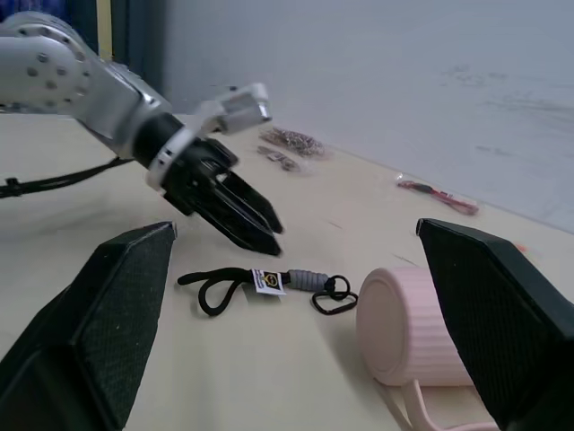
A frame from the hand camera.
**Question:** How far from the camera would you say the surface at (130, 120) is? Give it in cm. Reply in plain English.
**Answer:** Roughly 27.6 cm.

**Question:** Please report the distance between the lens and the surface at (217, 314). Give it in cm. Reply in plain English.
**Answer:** Roughly 25.5 cm from the viewpoint.

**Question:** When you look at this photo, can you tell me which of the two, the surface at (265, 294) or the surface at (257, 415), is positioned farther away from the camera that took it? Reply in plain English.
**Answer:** It would be the surface at (265, 294).

